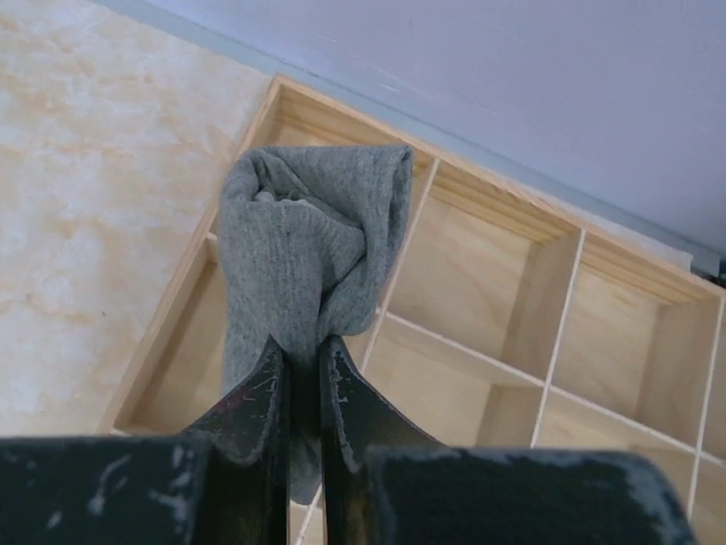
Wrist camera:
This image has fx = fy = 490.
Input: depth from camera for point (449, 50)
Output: 32.6 centimetres
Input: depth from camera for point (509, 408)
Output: 31.9 centimetres
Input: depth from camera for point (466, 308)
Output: 34.7 centimetres
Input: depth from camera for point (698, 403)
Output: 32.9 centimetres
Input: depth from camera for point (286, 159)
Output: 14.1 centimetres
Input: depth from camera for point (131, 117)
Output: 31.5 centimetres
